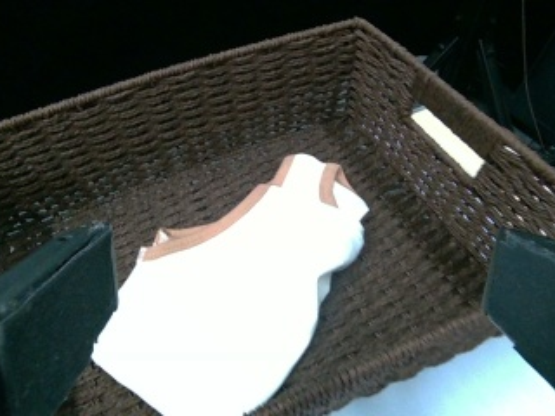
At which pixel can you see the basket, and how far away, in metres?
(155, 122), 0.326 metres

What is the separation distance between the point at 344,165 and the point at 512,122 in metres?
1.18

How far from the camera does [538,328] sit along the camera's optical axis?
7.3 cm

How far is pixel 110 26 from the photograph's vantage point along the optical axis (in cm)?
81.3

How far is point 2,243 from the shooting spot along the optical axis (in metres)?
0.34

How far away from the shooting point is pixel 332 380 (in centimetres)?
16.3

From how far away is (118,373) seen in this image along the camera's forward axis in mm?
266

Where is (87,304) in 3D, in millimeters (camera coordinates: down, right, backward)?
(18, -36, -70)

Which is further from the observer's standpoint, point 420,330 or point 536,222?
point 420,330

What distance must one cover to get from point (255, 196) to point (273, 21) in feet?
2.69

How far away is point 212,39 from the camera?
3.100 feet

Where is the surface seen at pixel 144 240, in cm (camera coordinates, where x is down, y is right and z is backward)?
(3.0, -12.2, -34.1)

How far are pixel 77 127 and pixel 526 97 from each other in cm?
131.6

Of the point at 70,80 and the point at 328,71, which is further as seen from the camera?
the point at 70,80

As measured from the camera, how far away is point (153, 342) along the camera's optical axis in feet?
0.90

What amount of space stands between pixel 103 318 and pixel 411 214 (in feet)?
1.01

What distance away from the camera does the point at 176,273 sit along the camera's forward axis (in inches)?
11.83

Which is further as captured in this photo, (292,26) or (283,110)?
(292,26)
